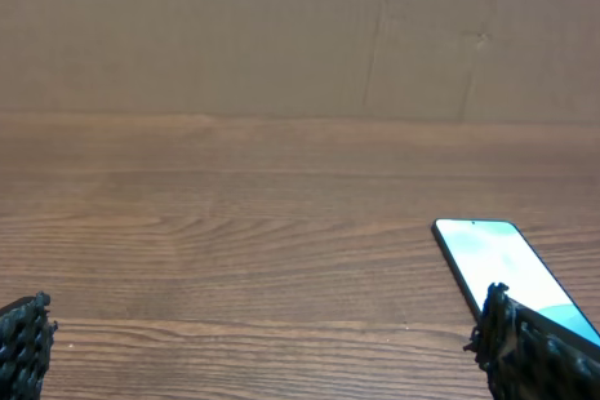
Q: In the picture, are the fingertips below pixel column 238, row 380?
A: No
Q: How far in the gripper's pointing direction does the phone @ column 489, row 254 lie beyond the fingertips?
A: 8.6 inches
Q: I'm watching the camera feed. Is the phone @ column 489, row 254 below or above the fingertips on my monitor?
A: Above
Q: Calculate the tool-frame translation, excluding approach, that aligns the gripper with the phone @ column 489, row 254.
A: Right: 8.0 inches, down: 5.8 inches
